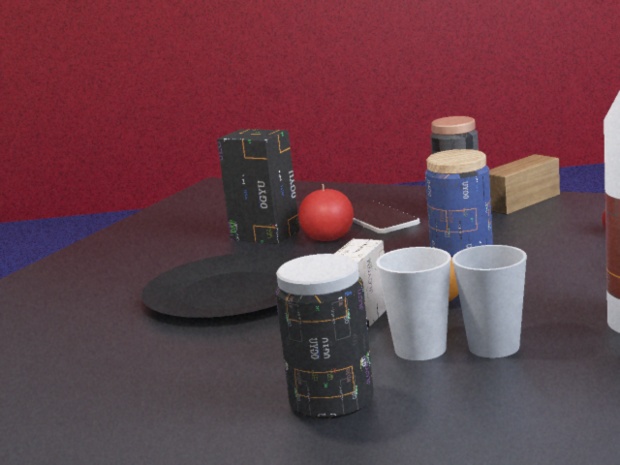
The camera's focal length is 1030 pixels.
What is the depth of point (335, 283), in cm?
97.1
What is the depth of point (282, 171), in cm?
155.1
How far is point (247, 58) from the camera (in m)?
4.530
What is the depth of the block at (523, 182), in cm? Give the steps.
True size ≈ 7.1 cm
Endpoints: (516, 161), (531, 204)
Size in the image = √((531 - 516)² + (204 - 161)²) = 46 px
Distance from the camera = focal length · true size / size in the image = 1030 · 7.1 / 46 = 159.0 cm
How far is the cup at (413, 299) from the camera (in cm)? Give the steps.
True size ≈ 12.6 cm
Endpoints: (413, 247), (413, 359)
Size in the image = 359 - 247 = 112 px
Distance from the camera = focal length · true size / size in the image = 1030 · 12.6 / 112 = 115.9 cm
